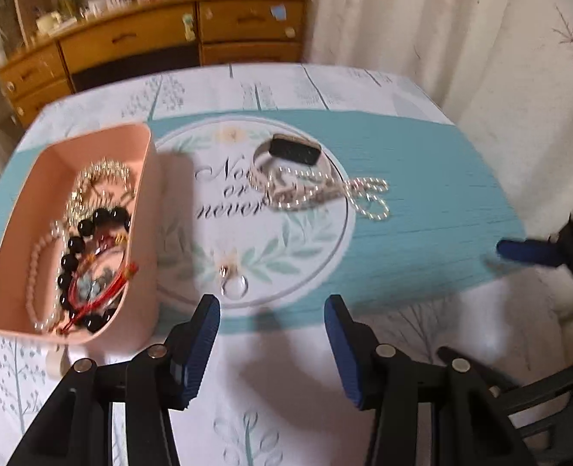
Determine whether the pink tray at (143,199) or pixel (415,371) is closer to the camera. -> Pixel (415,371)
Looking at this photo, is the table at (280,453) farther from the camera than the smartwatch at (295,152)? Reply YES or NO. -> NO
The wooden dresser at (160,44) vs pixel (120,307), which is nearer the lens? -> Pixel (120,307)
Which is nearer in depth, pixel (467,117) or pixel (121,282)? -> Pixel (121,282)
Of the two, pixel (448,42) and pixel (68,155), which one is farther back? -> Pixel (448,42)
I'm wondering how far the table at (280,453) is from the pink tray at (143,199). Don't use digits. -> Eighteen centimetres
